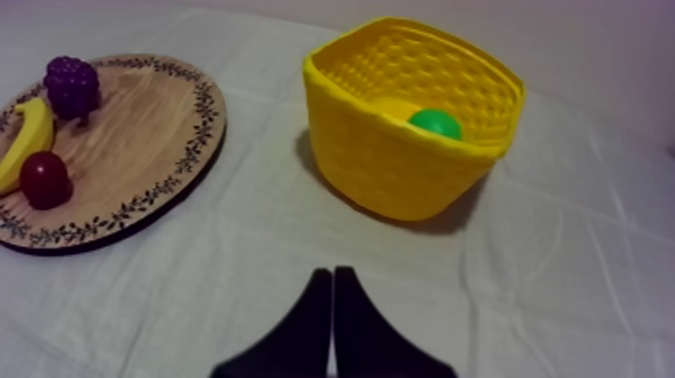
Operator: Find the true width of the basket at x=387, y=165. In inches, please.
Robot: ~6.4 in.
